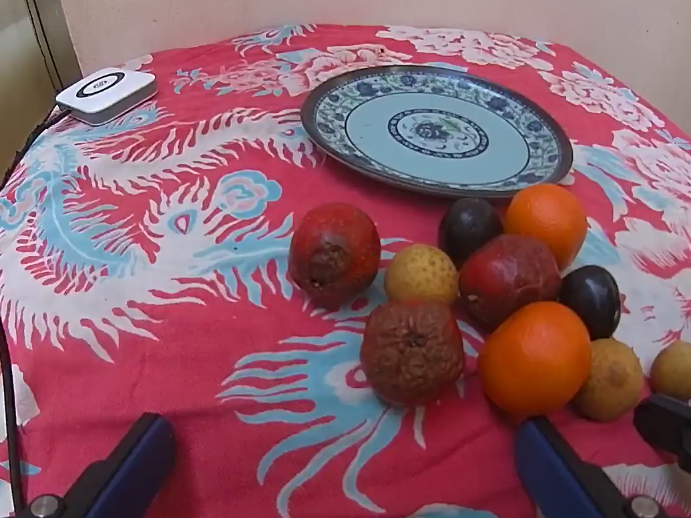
Q: Now find how far the orange at x=536, y=359 is from the small yellow fruit at x=421, y=272.
Options: 4.5 centimeters | 7.8 centimeters
A: 4.5 centimeters
Q: Would the wrinkled brown fruit at x=414, y=347 go between two walls 6 centimeters apart?
Options: Yes | No
A: Yes
Q: Give me the direct distance from the wrinkled brown fruit at x=414, y=347 to the blue patterned plate at x=436, y=130.
Options: 15.4 centimeters | 4.4 centimeters | 8.2 centimeters | 28.9 centimeters
A: 15.4 centimeters
Q: What's the depth of the orange at x=536, y=359 in this frame?
Options: 17.2 centimeters | 9.5 centimeters | 5.3 centimeters
A: 9.5 centimeters
